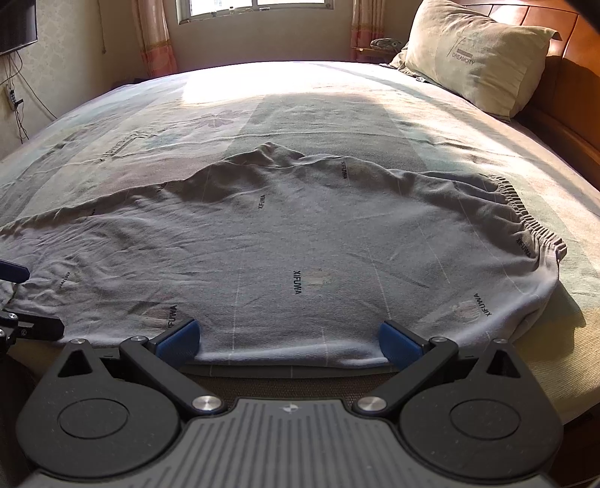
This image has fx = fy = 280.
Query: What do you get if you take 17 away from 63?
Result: Taking 17 away from 63 leaves 46.
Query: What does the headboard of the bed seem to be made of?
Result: Brown wood, by the look of it
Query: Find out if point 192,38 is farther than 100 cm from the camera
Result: yes
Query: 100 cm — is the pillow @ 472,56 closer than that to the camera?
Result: yes
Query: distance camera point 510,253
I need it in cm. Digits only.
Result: 17.4
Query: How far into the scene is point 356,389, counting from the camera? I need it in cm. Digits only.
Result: 12.9
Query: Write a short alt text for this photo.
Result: A gripper with blue-tipped fingers at the edge of a bed where a piece of grey cloth is laid out.
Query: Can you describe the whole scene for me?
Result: This is a bedroom with sunlight falling across a bed covered in a pale patterned sheet. A grey cloth item with small printed words and a gathered edge lies at the near side of the bed, close to a dark gripper. A beige pillow rests by the headboard, and there are curtains beside the window at the back.
